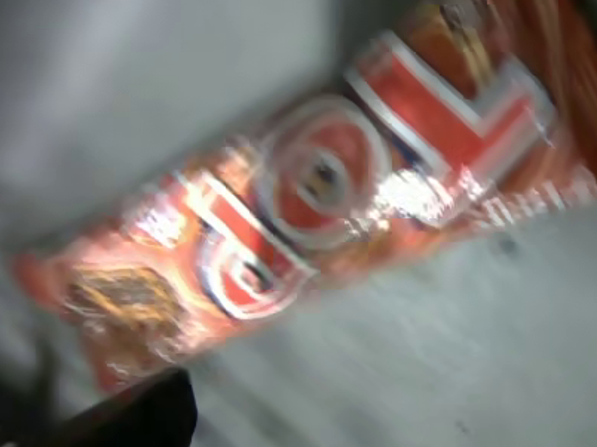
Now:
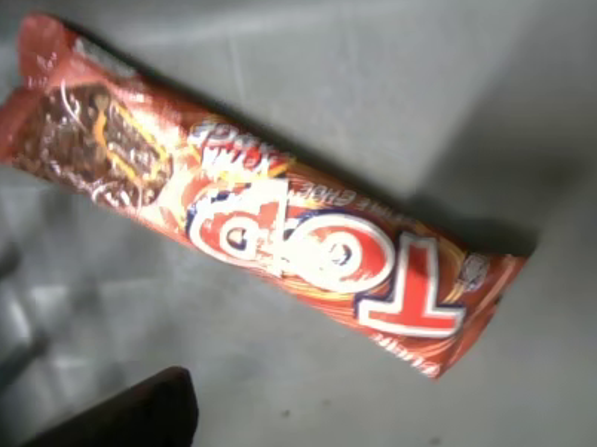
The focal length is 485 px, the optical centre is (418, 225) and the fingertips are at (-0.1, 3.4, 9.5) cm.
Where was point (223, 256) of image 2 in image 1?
[272, 307]
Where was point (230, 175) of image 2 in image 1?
[184, 225]
